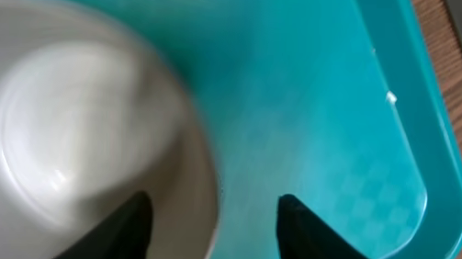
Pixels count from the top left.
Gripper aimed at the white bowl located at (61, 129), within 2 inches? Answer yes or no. No.
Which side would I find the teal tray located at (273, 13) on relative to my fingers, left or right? right
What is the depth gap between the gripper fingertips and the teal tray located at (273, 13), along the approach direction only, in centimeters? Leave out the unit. 7.4
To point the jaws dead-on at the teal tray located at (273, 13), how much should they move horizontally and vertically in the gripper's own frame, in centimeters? right by 2.8, up by 4.7
